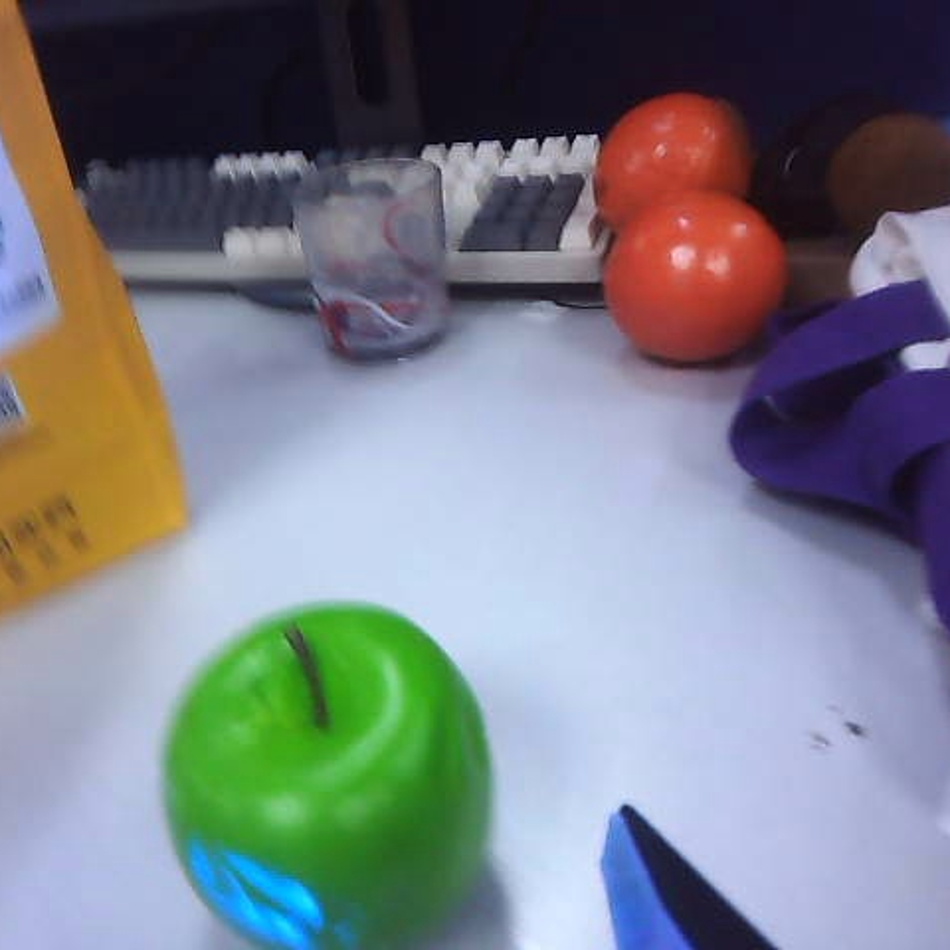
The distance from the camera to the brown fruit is 38.9 cm.
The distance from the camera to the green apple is 18.5 cm.
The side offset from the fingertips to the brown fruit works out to 23.9 cm to the right.
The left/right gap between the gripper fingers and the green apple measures 0.3 cm to the right.
